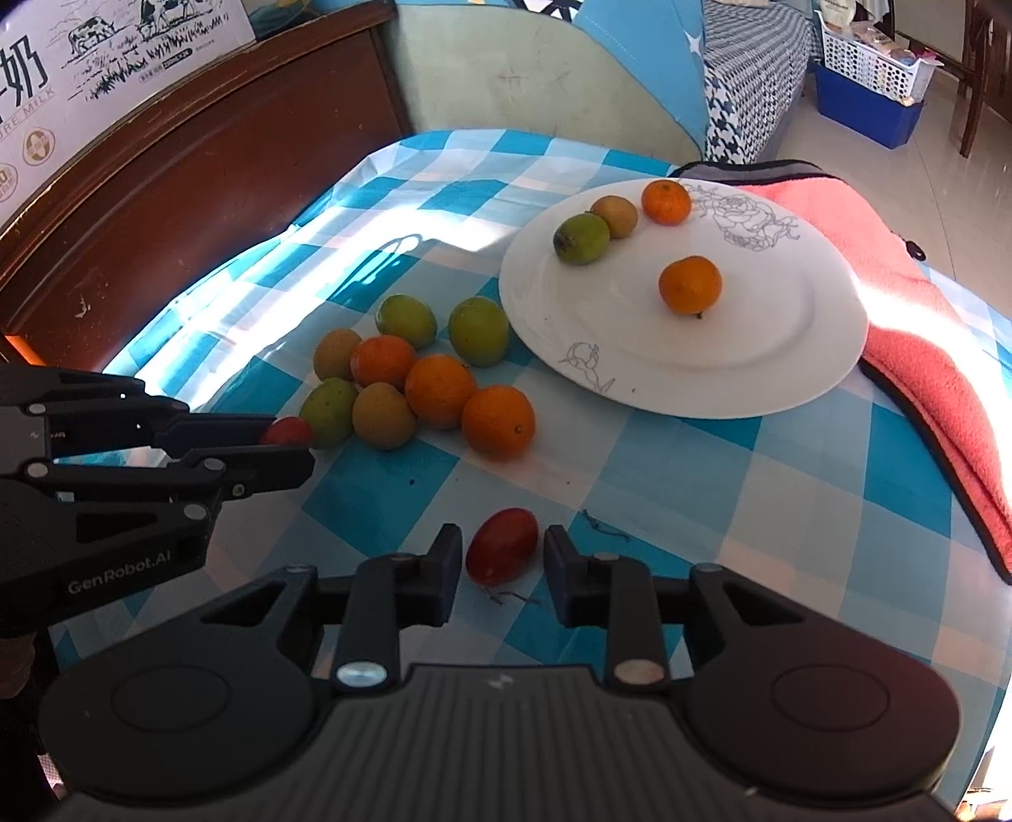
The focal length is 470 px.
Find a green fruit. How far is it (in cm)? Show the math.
Position in the image: (479, 326)
Edges: (478, 296), (478, 366)
Size in the image = 366 - 296 = 70 px
Actual size: about 3.3 cm
Distance from the camera = focal length * actual size / size in the image = 470 * 3.3 / 70 = 22.2 cm
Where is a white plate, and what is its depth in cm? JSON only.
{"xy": [785, 332], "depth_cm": 19.8}
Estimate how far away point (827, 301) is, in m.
0.20
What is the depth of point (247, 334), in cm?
29.2
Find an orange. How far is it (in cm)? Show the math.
Position in the image: (441, 384)
Edges: (423, 421), (454, 358)
Size in the image = sqrt((454 - 423)^2 + (421 - 358)^2) = 70 px
Actual size: about 2.9 cm
Distance from the camera = focal length * actual size / size in the image = 470 * 2.9 / 70 = 19.5 cm
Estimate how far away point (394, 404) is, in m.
0.20
